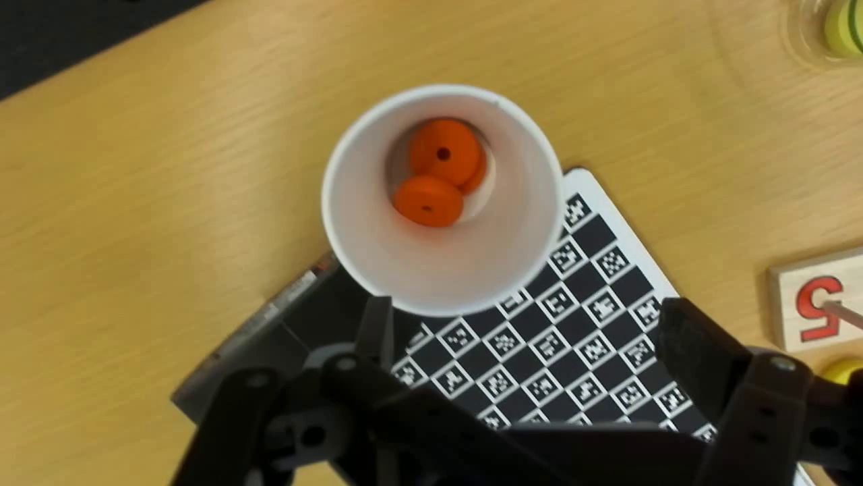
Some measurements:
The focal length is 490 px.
Query: If a robot misplaced the yellow disc seen at (843, 38) onto the orange disc seen at (429, 203)'s location, which direction in the image fixes it, right or left?
Result: Right
Query: Would you advise leaving a smaller empty area for the orange disc seen at (429, 203) than for the white cup on a desk?
Result: Yes
Query: Suppose the image is a map with north at the bottom. Is the orange disc seen at (429, 203) north of the yellow disc seen at (843, 38)?
Result: Yes
Query: If I'm facing the camera, should I look to my right or left of the white cup to find the yellow disc seen at (843, 38)?
Result: Left
